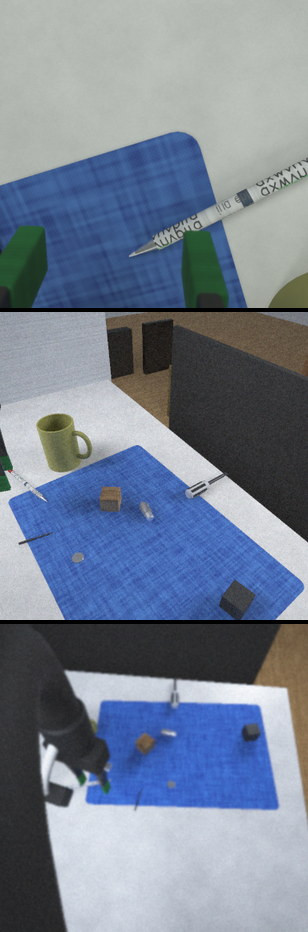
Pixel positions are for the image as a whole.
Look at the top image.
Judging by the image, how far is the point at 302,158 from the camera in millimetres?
191

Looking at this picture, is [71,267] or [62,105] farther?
[71,267]

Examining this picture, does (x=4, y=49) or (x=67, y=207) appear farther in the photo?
(x=67, y=207)

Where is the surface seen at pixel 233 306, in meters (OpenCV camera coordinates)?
(0.046, 0.089, 0.218)

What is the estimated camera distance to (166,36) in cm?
17.4

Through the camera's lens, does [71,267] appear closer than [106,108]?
No

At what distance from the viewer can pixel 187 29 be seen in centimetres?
17.3

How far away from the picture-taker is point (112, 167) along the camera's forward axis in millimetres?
193

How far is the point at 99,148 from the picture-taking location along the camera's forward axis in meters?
0.190

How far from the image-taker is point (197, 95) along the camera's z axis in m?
0.182

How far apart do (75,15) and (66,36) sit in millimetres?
10

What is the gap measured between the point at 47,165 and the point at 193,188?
7.8 centimetres

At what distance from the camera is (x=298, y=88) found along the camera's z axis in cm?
18.1

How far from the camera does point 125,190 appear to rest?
196 mm

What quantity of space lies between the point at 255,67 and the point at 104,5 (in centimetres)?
7.6

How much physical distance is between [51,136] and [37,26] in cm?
5.3

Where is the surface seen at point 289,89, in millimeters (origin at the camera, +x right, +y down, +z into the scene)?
(65, -31, 181)
